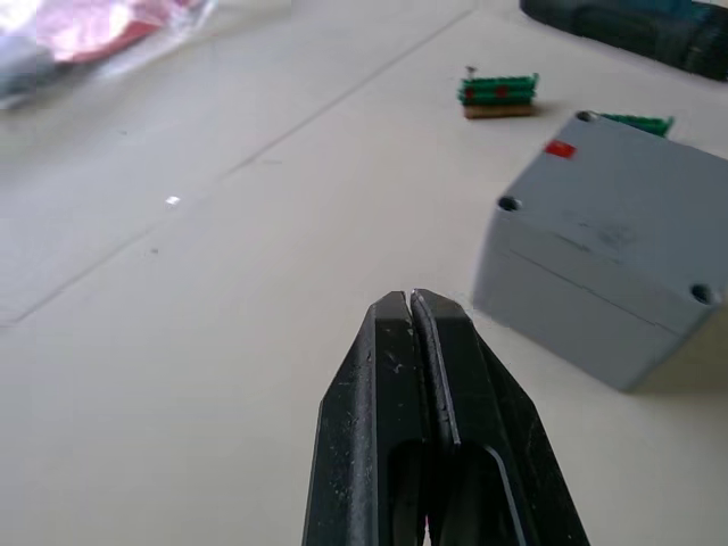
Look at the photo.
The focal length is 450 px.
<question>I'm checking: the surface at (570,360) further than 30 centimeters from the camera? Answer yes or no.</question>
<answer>no</answer>
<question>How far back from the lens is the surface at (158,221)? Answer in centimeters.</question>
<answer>approximately 23.5 centimeters</answer>
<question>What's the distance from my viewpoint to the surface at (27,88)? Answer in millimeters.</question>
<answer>approximately 293 millimeters</answer>
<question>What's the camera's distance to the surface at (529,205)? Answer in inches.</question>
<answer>approximately 6.1 inches</answer>
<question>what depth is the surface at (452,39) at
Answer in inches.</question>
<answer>approximately 13.7 inches</answer>
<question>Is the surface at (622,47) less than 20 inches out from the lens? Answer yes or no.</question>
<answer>yes</answer>
